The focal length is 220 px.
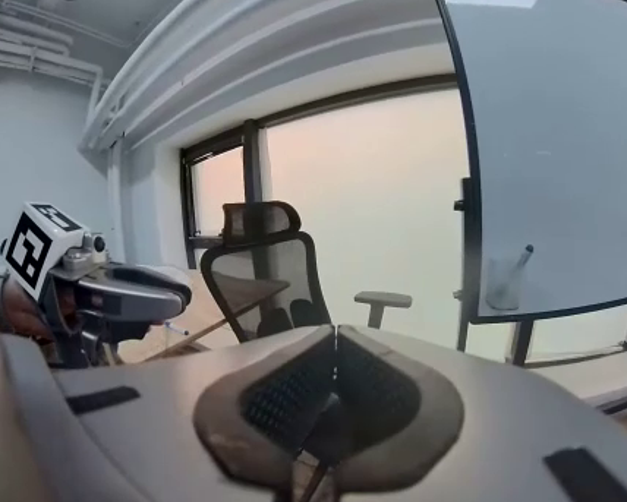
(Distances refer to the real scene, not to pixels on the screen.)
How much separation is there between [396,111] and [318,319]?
1.227 meters

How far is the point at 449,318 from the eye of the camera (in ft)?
3.901

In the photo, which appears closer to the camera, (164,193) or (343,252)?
(343,252)

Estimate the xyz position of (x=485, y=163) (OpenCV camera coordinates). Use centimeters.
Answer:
(35.6, -17.7, 35.6)

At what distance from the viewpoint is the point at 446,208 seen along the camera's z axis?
107.3 centimetres

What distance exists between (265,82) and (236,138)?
0.656 metres

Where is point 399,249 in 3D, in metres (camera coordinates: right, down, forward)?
(0.509, -0.002, 1.260)

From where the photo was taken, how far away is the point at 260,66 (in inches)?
41.43

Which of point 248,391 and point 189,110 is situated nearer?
point 248,391

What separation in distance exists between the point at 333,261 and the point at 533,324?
1.251m

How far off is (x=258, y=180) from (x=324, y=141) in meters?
0.588

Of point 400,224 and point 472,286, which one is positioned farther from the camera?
point 400,224

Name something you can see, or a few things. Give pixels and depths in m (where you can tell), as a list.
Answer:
- marker (519, 258): 0.363 m
- whiteboard (588, 145)
- cup (504, 291): 0.388 m

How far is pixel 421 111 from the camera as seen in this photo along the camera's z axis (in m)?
1.015

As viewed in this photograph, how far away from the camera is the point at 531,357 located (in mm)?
952

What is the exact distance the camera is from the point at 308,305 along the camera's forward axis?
3.372ft

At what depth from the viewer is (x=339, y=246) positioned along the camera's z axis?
4.763 ft

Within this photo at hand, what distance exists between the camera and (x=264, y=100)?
119.7 centimetres
